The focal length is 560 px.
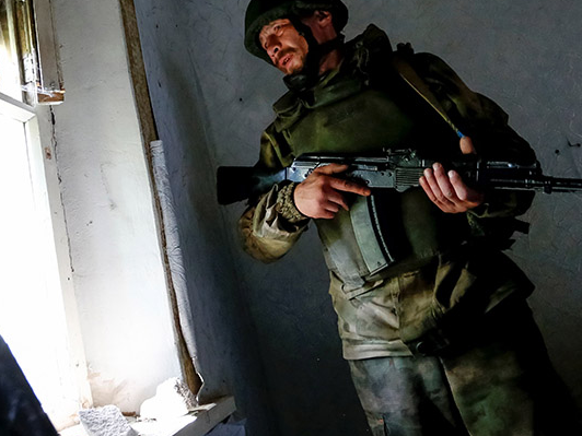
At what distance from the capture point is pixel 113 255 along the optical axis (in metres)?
1.39

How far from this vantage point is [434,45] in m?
2.21

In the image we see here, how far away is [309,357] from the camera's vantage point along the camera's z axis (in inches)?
83.3

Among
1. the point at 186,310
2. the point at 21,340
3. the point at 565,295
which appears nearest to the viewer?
the point at 21,340

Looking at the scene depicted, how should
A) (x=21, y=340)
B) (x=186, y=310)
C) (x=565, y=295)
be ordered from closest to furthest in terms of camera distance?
(x=21, y=340) < (x=186, y=310) < (x=565, y=295)

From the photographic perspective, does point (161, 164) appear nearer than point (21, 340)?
No

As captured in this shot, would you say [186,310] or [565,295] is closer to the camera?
[186,310]

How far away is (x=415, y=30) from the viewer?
2218mm

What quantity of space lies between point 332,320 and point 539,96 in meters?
1.11

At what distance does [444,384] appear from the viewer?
1.44 metres

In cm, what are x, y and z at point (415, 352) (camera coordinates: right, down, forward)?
(28, 30, 135)

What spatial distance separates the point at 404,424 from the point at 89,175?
1005 mm

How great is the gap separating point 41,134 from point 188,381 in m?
0.73

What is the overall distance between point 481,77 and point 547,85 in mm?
225

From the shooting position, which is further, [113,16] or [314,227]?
[314,227]

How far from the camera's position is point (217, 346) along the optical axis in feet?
5.09

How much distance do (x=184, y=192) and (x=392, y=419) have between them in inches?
32.5

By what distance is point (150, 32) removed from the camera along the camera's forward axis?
5.78ft

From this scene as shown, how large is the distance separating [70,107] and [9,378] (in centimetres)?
114

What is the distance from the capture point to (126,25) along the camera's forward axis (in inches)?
59.9

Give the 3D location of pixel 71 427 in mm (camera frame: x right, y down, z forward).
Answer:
(-476, 454, 1199)

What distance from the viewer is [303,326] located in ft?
6.98

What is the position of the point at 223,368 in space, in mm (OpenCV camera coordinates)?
(-188, 409, 1551)
